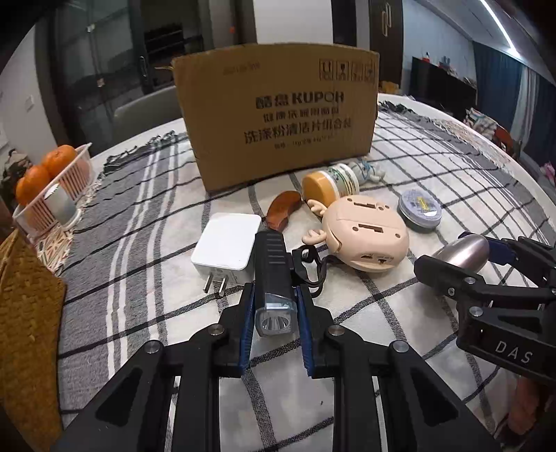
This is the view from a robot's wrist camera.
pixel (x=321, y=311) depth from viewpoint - 9.1 cm
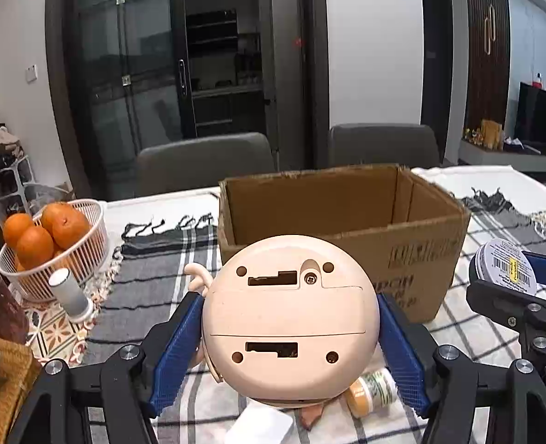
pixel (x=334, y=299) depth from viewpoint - 9.8 cm
